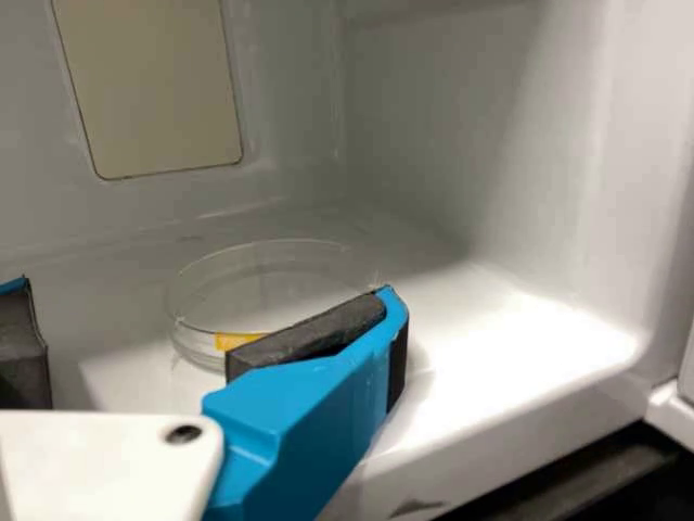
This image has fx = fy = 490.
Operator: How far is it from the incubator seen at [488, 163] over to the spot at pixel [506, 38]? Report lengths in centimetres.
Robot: 5.5 cm.
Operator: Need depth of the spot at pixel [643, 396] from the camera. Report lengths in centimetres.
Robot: 19.0 cm.
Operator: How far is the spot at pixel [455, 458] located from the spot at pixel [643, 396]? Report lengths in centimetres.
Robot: 8.9 cm.
